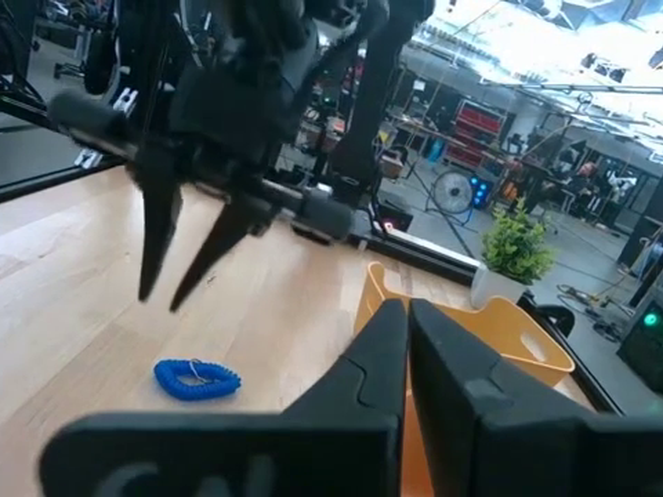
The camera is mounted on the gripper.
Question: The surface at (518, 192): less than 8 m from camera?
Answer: yes

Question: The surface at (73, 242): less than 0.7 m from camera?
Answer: yes

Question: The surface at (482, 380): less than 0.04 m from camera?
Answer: no

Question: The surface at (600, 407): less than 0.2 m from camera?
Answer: no

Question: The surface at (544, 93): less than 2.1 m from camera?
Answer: no

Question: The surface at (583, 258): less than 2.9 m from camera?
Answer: no

